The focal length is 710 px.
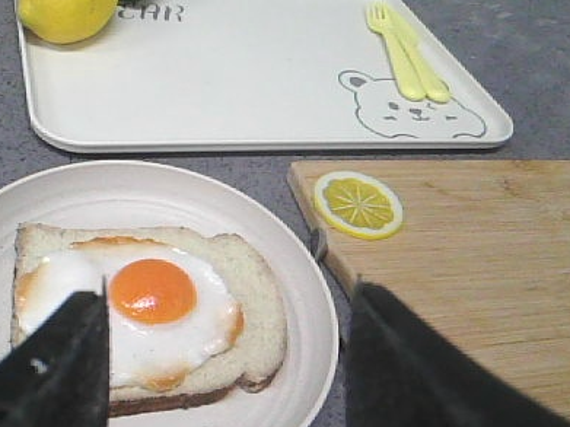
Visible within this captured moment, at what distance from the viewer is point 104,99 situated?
1.599ft

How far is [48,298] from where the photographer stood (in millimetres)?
327

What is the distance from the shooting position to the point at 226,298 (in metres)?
0.362

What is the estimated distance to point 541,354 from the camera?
1.328 feet

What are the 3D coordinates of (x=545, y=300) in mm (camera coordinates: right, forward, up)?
(151, 437, -50)

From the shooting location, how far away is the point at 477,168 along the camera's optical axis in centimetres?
52.1

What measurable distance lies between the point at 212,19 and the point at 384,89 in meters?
0.161

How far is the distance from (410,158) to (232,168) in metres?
0.138

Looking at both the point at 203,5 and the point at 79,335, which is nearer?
the point at 79,335

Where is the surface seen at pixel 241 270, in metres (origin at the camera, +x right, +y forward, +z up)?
(-0.023, 0.383, -0.030)

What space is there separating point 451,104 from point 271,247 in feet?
0.904

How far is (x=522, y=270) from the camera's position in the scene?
1.484 feet

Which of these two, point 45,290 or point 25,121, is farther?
point 25,121

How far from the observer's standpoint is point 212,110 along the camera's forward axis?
512mm

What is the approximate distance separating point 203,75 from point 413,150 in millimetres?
169

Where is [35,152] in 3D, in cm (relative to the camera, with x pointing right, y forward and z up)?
(-15.6, 43.7, 3.8)

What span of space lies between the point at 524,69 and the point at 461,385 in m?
0.665

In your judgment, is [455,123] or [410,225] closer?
[410,225]

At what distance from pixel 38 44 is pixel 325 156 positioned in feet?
0.755

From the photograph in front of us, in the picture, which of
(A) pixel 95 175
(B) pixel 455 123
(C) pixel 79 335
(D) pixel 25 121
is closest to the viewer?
(C) pixel 79 335

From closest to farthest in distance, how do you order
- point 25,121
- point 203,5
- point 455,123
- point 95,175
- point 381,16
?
point 95,175, point 25,121, point 455,123, point 203,5, point 381,16

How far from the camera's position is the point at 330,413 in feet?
1.176

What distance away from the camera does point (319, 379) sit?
34.3cm
